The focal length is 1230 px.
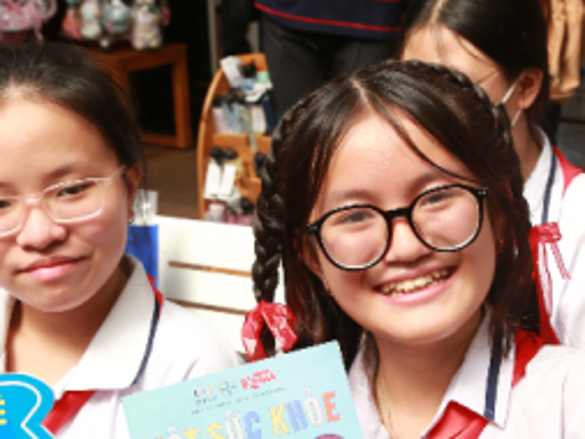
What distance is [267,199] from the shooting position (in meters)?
1.39

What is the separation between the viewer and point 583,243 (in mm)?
1931

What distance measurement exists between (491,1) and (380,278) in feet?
3.36

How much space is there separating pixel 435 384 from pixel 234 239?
90 cm

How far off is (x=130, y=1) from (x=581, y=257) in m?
4.26

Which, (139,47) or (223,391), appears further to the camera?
(139,47)

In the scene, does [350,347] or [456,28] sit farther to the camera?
[456,28]

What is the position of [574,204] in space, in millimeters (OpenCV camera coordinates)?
(463, -26, 1992)

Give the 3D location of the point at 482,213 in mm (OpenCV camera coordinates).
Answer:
(189, -6, 1218)

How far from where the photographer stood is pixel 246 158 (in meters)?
4.02

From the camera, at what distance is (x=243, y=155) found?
403 cm

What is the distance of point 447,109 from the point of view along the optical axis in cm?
126

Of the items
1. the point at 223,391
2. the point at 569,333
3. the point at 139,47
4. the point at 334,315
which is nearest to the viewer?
the point at 223,391

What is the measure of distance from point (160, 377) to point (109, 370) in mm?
63

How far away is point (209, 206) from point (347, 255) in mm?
2953

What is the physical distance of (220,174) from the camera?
161 inches

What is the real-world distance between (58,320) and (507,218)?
661mm

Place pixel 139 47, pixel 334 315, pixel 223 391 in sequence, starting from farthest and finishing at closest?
pixel 139 47
pixel 334 315
pixel 223 391

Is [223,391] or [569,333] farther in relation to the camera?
[569,333]

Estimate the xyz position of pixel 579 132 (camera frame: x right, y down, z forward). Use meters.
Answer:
(1.02, -0.31, 4.32)

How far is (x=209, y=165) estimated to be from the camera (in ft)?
13.4

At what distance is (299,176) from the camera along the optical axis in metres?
1.29

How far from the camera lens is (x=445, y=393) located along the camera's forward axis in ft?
4.24
